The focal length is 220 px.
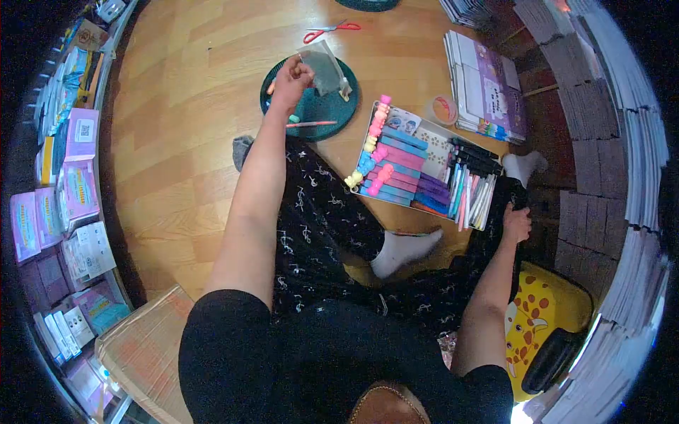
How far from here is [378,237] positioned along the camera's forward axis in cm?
51.1

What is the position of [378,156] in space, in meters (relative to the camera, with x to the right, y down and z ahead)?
(0.076, -0.127, 0.454)

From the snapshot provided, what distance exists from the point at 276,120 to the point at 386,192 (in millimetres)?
281

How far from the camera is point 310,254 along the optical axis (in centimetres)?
41.4

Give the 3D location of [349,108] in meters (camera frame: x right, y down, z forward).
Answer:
(0.018, -0.271, 0.505)

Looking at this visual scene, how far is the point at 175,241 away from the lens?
1.754ft

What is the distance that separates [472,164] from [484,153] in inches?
2.29

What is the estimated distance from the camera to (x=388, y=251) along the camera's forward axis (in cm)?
51.6

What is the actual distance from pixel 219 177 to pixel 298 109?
0.283 meters

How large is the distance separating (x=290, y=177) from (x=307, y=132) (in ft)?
0.617

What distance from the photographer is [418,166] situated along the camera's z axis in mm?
512

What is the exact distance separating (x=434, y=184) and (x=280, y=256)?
400mm

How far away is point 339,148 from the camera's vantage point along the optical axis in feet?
1.730

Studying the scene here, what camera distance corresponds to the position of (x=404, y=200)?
49.4 cm

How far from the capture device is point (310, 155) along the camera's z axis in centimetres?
41.6

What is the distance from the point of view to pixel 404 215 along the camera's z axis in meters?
0.576

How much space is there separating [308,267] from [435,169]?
423 millimetres

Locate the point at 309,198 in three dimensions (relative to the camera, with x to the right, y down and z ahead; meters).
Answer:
(-0.062, -0.031, 0.405)
